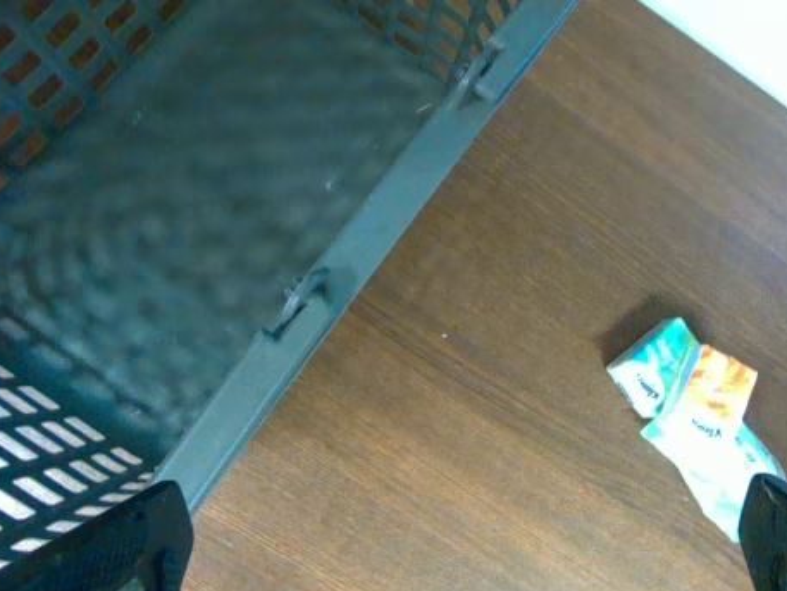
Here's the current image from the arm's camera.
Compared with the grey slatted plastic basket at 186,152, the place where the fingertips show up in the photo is lower.
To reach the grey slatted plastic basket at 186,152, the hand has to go left.
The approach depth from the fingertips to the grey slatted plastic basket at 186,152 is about 363 millimeters.
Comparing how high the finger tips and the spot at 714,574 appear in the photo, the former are higher.
